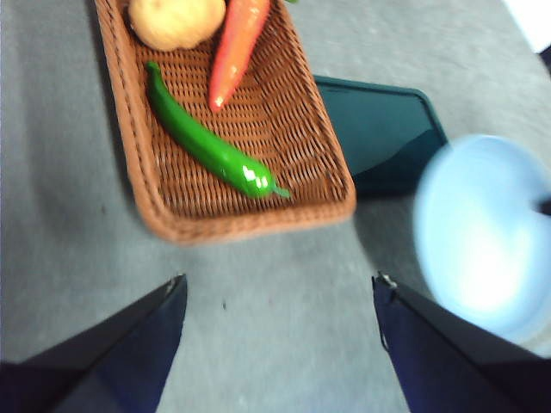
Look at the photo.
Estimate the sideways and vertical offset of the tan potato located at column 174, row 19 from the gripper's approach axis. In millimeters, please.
Shift 94 millimeters to the left and 105 millimeters up.
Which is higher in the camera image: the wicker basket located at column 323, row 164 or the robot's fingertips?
In the camera image, the wicker basket located at column 323, row 164 appears higher than the robot's fingertips.
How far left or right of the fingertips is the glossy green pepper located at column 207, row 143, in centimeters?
About 6.3 centimeters to the left, I think.
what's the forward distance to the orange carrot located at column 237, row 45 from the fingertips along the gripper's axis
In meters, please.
Roughly 0.293 meters.
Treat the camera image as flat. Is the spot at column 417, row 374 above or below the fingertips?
In the camera image, the spot at column 417, row 374 is below the fingertips.
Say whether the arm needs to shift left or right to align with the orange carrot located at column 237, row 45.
It's left for the orange carrot located at column 237, row 45.
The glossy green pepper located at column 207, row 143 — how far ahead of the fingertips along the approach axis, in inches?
Around 8.6 inches to go.
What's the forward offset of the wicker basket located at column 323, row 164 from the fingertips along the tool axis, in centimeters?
I'd say 24.6 centimeters.
